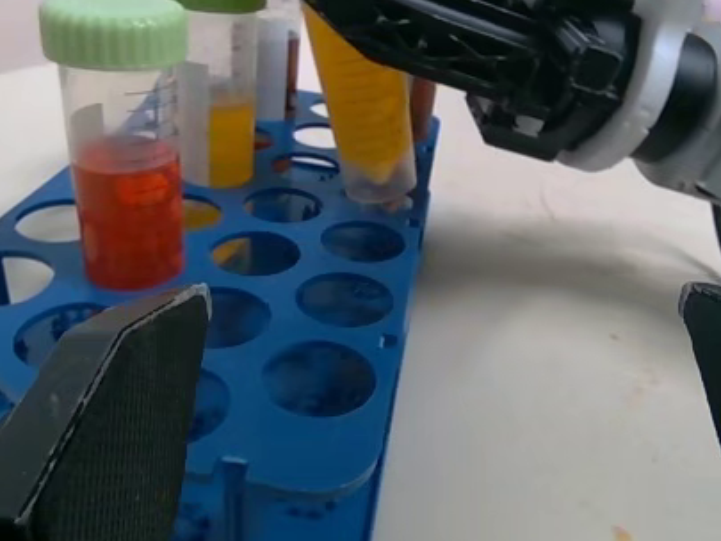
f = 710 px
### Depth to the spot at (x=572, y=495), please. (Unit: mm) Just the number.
204

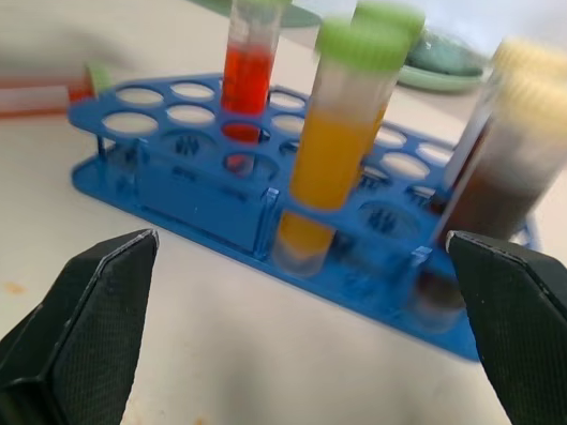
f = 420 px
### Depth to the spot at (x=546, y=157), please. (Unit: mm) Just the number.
146

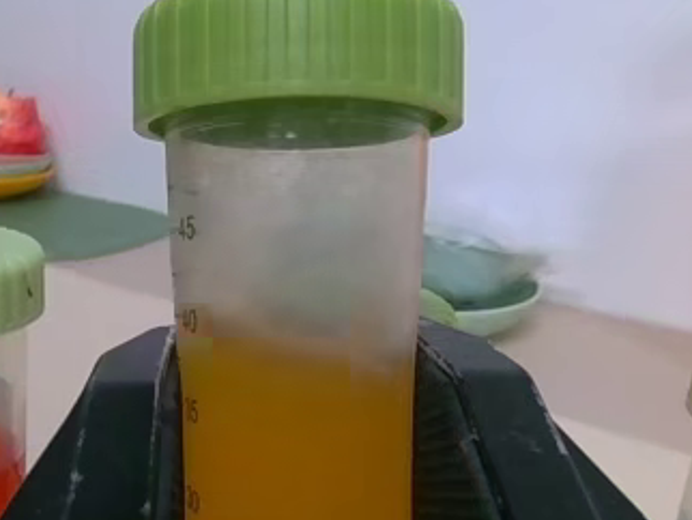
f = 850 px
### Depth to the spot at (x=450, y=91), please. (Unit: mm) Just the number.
82

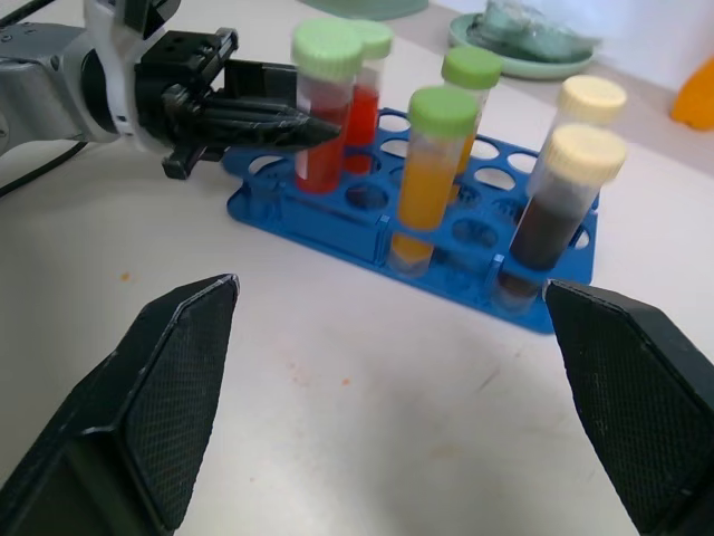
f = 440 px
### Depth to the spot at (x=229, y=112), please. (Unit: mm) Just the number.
226

